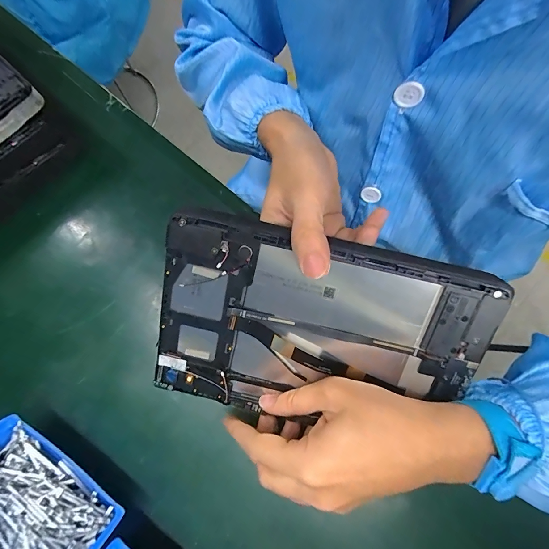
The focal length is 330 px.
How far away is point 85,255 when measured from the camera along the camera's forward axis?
1.067 feet

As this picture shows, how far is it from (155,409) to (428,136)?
32.5 centimetres

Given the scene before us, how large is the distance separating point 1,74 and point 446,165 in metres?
0.375

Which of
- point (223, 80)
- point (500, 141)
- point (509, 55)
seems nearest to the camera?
point (509, 55)

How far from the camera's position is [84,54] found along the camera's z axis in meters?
0.747

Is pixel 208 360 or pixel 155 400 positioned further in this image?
pixel 155 400

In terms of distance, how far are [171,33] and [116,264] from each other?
198.9 cm

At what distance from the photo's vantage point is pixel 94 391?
30.7 centimetres

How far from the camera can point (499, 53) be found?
0.622 ft

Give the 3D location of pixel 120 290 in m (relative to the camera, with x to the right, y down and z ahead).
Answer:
(-0.150, 0.016, 0.320)

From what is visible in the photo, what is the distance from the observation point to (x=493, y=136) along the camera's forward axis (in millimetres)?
217

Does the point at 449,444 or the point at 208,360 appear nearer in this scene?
the point at 449,444

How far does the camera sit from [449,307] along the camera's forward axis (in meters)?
0.226

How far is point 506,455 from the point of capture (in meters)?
0.193

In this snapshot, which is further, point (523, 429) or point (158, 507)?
point (158, 507)

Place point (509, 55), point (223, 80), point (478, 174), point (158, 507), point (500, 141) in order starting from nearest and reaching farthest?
1. point (509, 55)
2. point (500, 141)
3. point (478, 174)
4. point (158, 507)
5. point (223, 80)

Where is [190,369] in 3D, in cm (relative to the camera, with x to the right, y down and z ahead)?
(-6.9, 7.9, 27.1)

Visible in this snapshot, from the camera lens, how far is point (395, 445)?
200 millimetres

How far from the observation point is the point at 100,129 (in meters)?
0.356

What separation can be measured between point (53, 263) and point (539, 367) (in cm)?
42.3

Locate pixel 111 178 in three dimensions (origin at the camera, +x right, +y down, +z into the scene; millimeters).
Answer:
(-177, -104, 355)

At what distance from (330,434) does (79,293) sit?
267 mm

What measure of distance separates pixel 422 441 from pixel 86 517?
0.820 feet
